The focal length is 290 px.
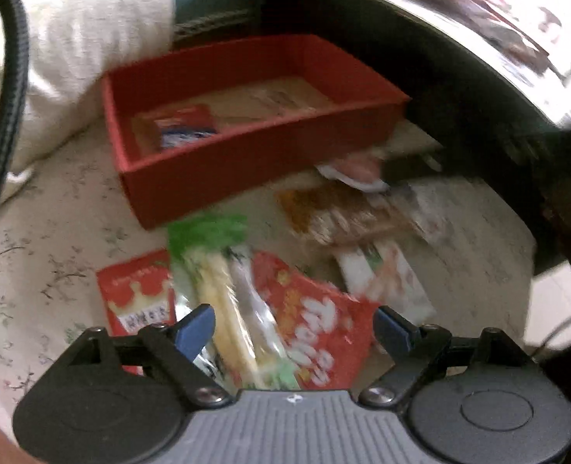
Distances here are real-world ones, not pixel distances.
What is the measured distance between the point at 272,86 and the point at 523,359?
39.2 centimetres

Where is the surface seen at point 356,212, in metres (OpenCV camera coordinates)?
(0.067, -0.018, 0.265)

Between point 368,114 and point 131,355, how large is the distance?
0.263m

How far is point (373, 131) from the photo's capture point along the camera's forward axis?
0.933ft

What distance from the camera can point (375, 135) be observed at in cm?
29.2

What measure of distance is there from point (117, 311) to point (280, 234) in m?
0.150

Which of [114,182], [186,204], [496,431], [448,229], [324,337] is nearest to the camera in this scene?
[496,431]

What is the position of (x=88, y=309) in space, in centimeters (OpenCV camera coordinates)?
(-16.2, 6.1, 19.0)

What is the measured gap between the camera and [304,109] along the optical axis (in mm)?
341

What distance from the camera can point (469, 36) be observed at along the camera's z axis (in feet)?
0.939

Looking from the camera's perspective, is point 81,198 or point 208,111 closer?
point 81,198

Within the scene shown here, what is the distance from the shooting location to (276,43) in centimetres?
32.8

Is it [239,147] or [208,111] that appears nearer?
[239,147]

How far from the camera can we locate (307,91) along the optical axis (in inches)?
14.29

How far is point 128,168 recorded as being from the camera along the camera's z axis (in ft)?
0.538

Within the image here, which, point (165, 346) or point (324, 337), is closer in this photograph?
point (165, 346)

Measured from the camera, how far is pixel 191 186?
0.687 feet

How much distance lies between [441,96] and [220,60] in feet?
0.916

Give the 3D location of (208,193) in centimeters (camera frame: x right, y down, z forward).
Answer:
(-6.2, -3.2, 22.8)

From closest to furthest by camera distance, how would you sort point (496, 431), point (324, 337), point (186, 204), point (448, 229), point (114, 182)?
point (496, 431), point (324, 337), point (186, 204), point (114, 182), point (448, 229)

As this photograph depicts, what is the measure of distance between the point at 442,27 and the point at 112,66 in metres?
0.389

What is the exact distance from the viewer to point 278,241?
250 mm

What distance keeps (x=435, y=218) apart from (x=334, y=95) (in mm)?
203
